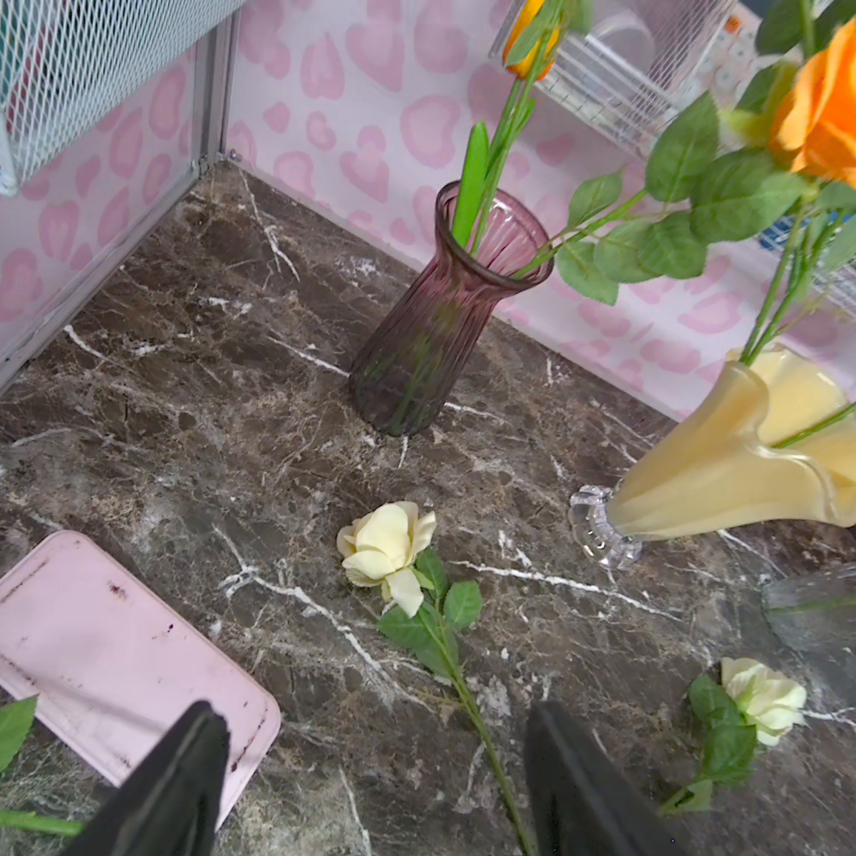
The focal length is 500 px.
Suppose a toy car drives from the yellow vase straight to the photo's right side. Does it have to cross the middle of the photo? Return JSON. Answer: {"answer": "no"}
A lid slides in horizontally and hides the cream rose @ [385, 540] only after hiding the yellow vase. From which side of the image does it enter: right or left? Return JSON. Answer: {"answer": "right"}
